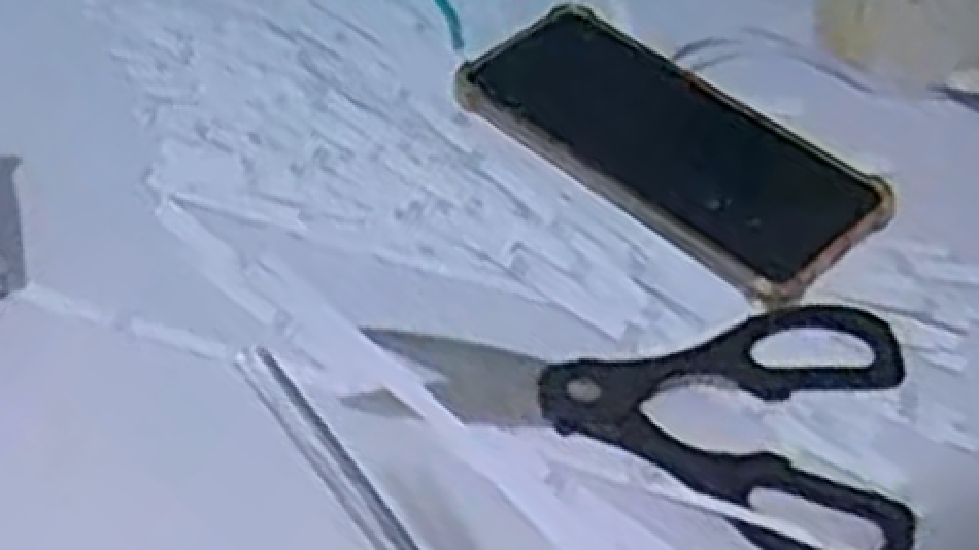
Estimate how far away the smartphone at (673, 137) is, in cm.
59.4
